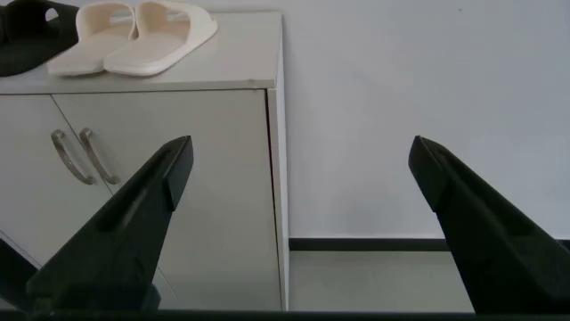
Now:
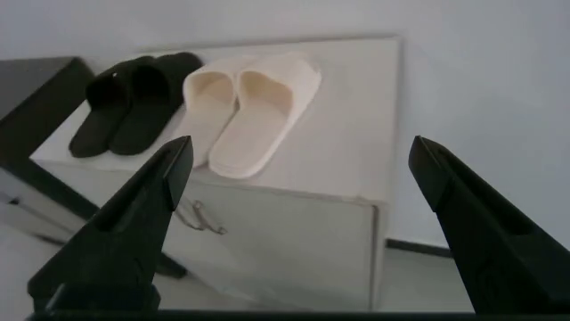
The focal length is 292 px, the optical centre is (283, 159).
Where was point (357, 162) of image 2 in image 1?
[249, 64]
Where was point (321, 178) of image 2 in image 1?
[217, 73]
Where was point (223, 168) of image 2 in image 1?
[118, 67]
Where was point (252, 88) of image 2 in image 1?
[152, 22]
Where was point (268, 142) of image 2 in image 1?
[167, 52]
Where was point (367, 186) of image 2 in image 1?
[258, 74]
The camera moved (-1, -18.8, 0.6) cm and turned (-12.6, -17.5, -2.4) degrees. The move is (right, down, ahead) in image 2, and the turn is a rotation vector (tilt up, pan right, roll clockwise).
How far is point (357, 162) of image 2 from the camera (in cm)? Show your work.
In image 1: (249, 64)
Lens distortion: small
Corrected for the turn = (249, 64) rotated by (12.6, 17.5, 2.4) degrees = (347, -16)
Disparity in y = -16 − 162 = -178 px
Pixels from centre = -16 − 159 = -175 px
Depth = (focal length × move down − pixels from centre × move ahead) ÷ disparity = (292 × (-18.8) − (-175) × 0.6) ÷ (-178) = (-5489.6 − (-105)) ÷ (-178) = -5384.6 ÷ (-178) = 30.3 cm
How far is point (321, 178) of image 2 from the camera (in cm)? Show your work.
In image 1: (217, 73)
Lens distortion: small
Corrected for the turn = (217, 73) rotated by (12.6, 17.5, 2.4) degrees = (311, -2)
Disparity in y = -2 − 178 = -180 px
Pixels from centre = -2 − 159 = -161 px
Depth = (focal length × move down − pixels from centre × move ahead) ÷ disparity = (292 × (-18.8) − (-161) × 0.6) ÷ (-180) = (-5489.6 − (-96.6)) ÷ (-180) = -5393 ÷ (-180) = 30.0 cm
